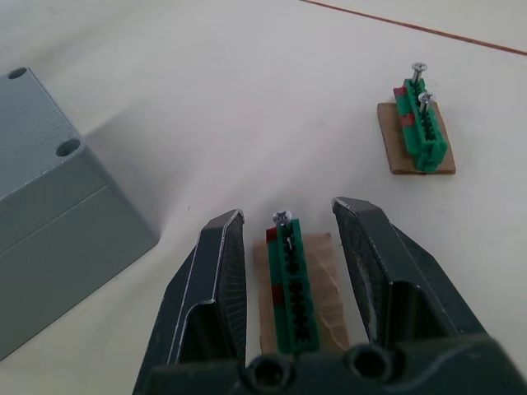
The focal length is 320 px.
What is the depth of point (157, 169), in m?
0.154
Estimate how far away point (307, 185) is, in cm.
13.9
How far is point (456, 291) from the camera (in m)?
0.062
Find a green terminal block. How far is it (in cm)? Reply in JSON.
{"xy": [297, 328], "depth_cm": 9.0}
